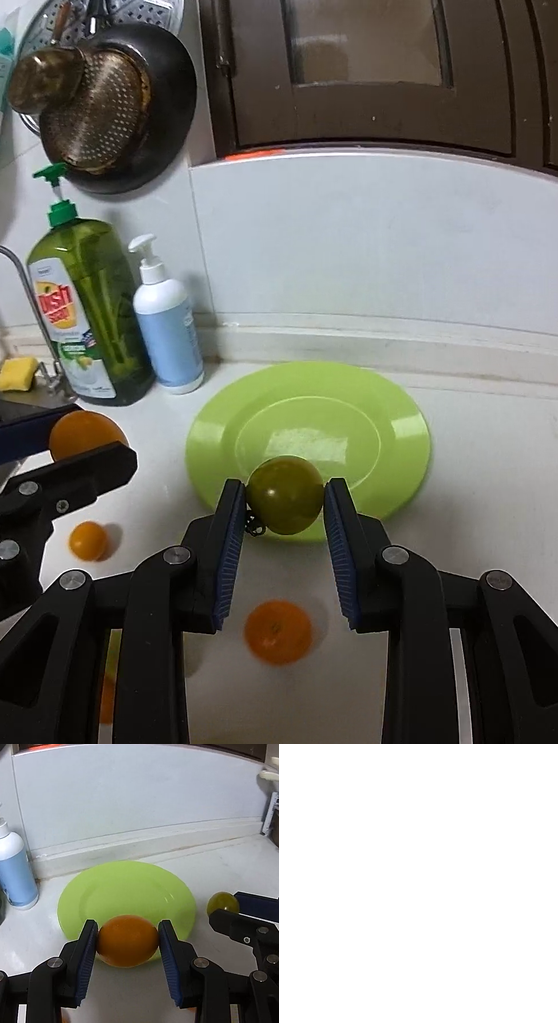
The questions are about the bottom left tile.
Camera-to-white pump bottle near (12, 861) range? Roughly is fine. 247 mm
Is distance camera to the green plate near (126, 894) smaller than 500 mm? Yes
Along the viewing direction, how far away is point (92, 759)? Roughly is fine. 293 mm
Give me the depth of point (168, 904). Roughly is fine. 336 mm
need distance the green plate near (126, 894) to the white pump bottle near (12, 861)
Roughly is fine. 200 mm
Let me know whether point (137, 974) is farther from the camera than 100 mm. Yes
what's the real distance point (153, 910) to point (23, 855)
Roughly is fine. 226 mm
